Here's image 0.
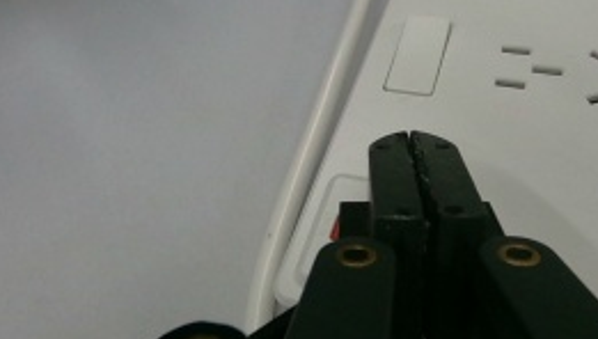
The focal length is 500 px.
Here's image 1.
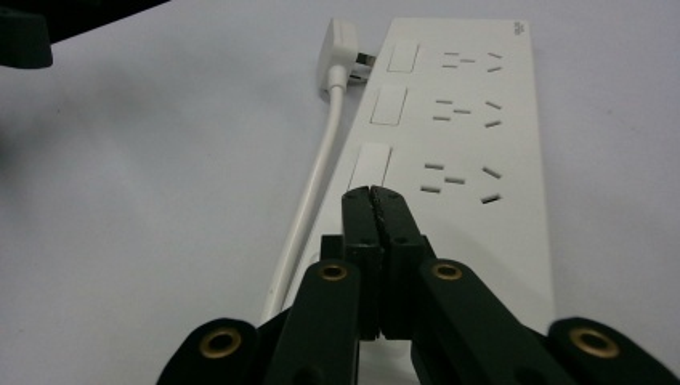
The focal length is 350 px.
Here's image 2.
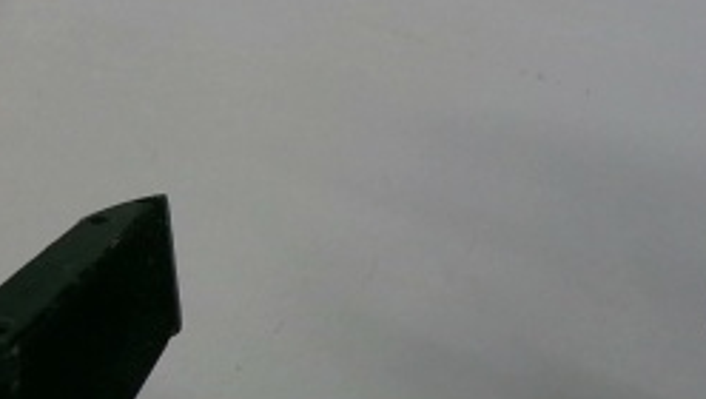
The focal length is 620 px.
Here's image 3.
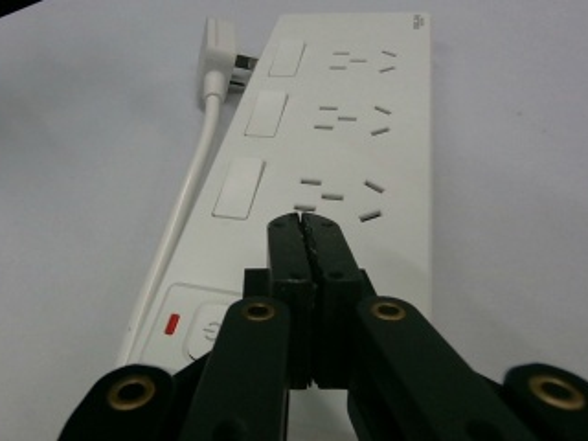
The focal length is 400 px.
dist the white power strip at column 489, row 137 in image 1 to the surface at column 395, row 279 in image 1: 10.7 cm
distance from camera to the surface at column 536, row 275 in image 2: 14.5 cm
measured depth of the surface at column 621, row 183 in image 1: 16.0 cm
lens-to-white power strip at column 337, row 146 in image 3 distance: 16.2 cm
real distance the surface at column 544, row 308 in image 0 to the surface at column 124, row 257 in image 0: 12.5 cm
